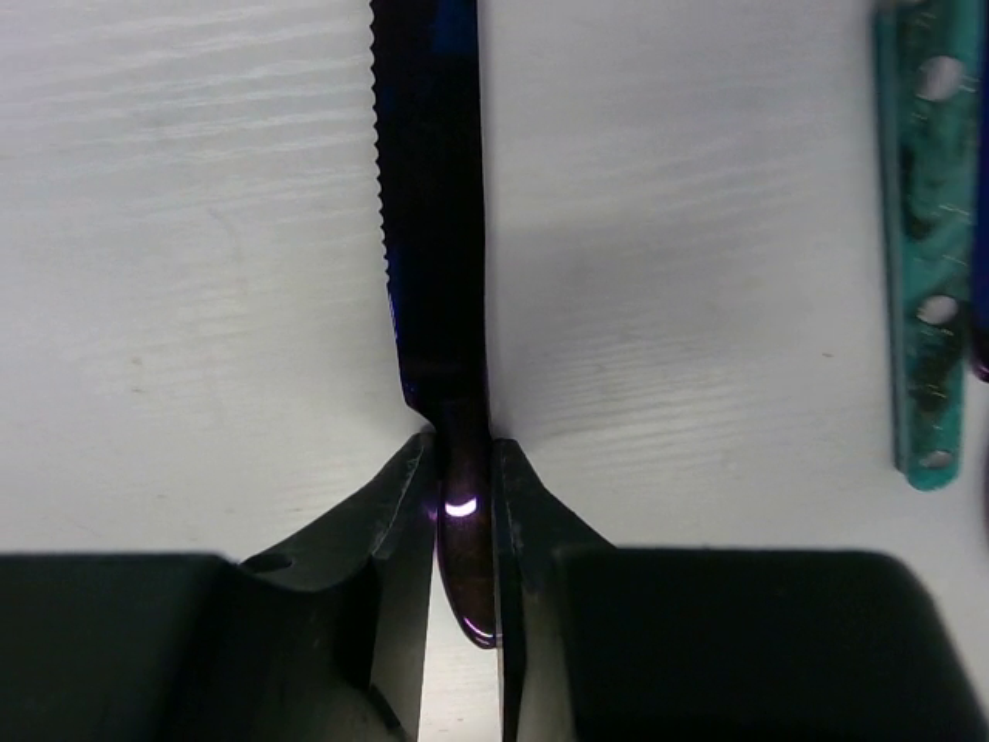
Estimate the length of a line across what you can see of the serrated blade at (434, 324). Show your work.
Physical size ≈ 1.8 cm
Edge pixels: (394, 326), (482, 322)
Apparent size = sqrt((482 - 394)^2 + (326 - 322)^2) = 88 px
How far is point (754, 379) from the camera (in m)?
0.136
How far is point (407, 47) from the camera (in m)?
0.094
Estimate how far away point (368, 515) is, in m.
0.093
